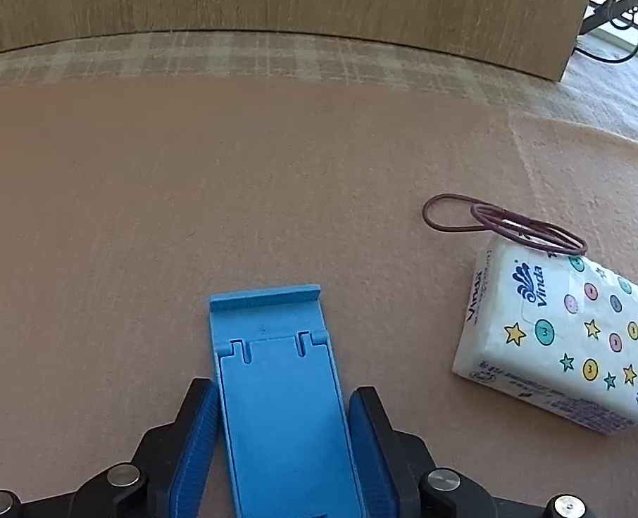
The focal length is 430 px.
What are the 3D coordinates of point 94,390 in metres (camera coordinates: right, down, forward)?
(-0.069, 0.041, 0.117)

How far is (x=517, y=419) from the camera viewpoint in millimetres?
130

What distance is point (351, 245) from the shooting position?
158mm

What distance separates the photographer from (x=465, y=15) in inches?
8.87

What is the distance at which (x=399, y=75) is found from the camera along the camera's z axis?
224 mm

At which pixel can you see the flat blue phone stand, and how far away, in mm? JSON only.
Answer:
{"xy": [284, 426], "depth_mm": 117}

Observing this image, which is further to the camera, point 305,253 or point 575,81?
point 575,81

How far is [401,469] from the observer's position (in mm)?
83

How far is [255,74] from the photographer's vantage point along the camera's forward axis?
207mm

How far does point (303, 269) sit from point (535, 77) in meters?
0.230

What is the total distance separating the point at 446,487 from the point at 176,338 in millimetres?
92

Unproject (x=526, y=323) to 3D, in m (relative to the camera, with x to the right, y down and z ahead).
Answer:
(0.062, 0.018, 0.118)

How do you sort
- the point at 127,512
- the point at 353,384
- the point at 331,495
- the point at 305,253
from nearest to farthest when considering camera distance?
the point at 127,512, the point at 331,495, the point at 353,384, the point at 305,253

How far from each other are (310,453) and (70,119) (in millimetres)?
182

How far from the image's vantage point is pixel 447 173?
18.5cm

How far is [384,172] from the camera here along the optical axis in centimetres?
18.0

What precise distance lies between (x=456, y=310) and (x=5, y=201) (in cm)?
18.7
